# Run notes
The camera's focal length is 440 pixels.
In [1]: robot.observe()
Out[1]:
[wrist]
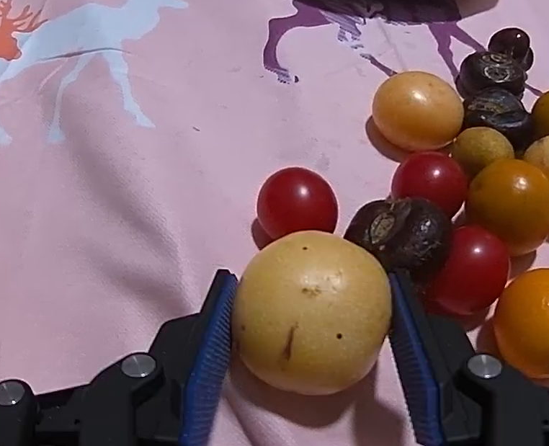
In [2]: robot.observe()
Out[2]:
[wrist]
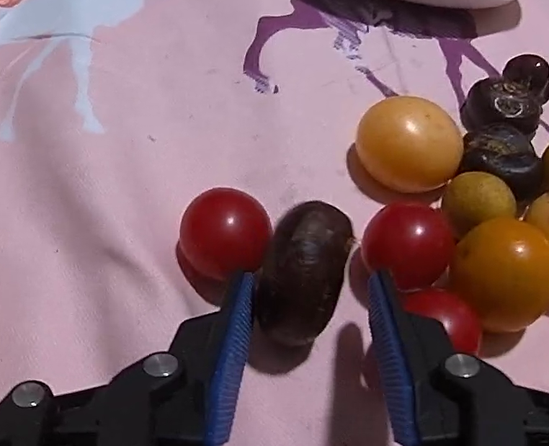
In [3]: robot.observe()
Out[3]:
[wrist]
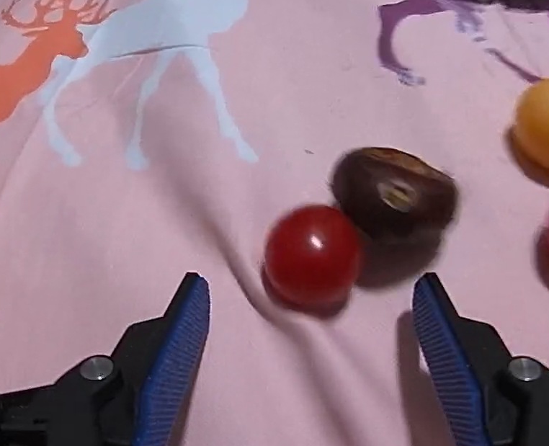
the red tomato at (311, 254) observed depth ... 12.0 centimeters
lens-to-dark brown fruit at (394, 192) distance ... 12.4 centimeters
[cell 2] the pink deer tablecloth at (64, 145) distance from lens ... 16.2 centimeters
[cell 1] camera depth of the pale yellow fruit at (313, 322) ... 9.9 centimeters
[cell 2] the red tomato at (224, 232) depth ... 12.9 centimeters
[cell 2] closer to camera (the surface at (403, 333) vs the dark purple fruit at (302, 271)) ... the surface at (403, 333)
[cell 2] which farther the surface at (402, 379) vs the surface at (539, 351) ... the surface at (539, 351)
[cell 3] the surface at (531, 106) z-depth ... 14.4 centimeters
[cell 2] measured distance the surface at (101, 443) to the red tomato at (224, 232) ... 7.7 centimeters
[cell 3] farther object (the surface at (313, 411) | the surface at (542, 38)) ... the surface at (542, 38)
